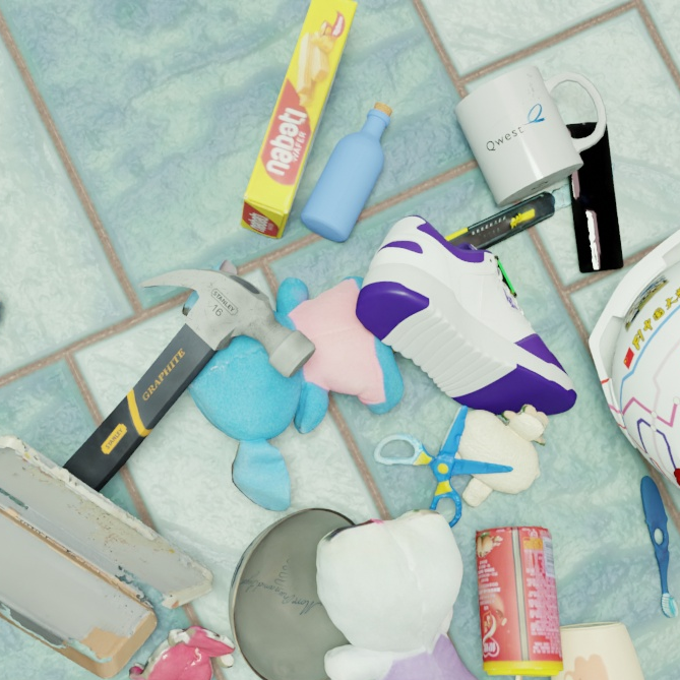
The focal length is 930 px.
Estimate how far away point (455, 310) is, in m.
0.852
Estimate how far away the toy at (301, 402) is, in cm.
80.8
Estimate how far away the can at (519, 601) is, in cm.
80.6
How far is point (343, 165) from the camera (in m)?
0.830
